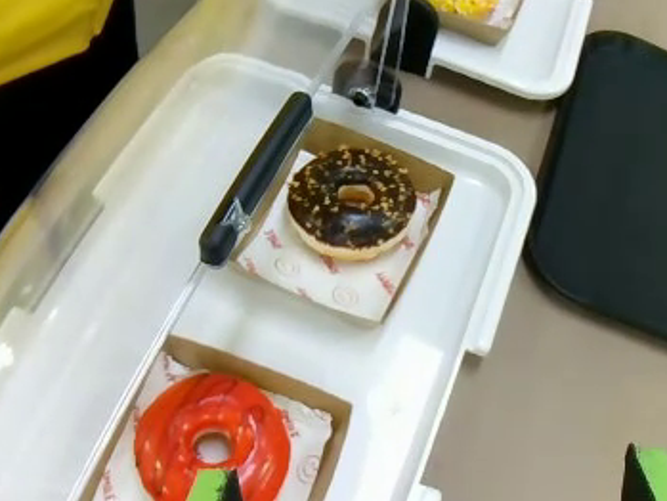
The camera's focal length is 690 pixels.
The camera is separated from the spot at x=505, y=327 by 49 cm.
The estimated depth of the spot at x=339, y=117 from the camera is 56 cm.
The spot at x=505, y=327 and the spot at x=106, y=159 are 32 cm apart.
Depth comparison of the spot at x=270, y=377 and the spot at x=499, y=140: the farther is the spot at x=499, y=140.
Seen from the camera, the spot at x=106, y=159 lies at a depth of 50 cm.
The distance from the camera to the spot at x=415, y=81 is 61 cm.
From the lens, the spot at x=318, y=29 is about 61 cm away.
